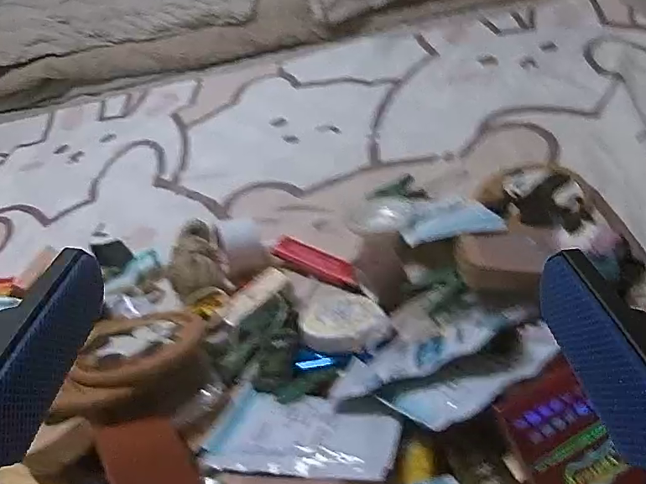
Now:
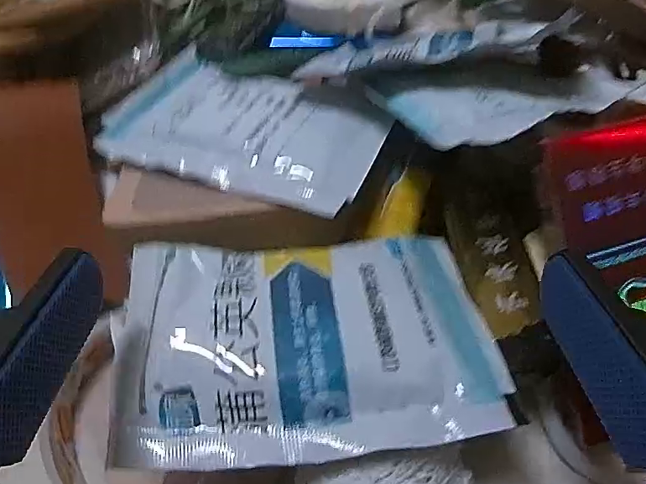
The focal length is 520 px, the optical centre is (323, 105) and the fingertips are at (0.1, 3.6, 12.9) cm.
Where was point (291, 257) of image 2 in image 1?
out of view
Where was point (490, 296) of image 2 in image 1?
out of view
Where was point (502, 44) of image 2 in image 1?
[462, 351]
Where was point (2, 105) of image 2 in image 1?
[118, 441]
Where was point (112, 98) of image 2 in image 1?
[196, 424]
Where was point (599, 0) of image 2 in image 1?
[528, 281]
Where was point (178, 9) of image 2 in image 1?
[221, 346]
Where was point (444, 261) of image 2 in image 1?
out of view
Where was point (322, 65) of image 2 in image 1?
[346, 387]
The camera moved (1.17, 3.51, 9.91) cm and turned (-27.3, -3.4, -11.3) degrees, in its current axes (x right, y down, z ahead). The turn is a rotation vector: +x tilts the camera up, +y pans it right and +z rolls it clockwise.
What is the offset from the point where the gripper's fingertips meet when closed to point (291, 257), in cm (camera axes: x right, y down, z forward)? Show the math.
Match in image 1: out of view, so can't triangulate
Depth ≈ 13.2 cm
Right of the camera ≈ -0.9 cm
Down from the camera ≈ 4.0 cm
From the fingertips = (right, down, depth) − fingertips = (-0.9, 4.0, 13.2) − (0.1, 3.6, 12.9) = (-1.0, 0.4, 0.3) cm
Between the fingers? yes
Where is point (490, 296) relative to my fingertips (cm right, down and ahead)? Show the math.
Match in image 1: out of view, so can't triangulate
Depth ≈ 13.5 cm
Right of the camera ≈ 4.7 cm
Down from the camera ≈ 5.4 cm
From the fingertips = (right, down, depth) − fingertips = (4.7, 5.4, 13.5) − (0.1, 3.6, 12.9) = (4.6, 1.8, 0.6) cm
Between the fingers? no
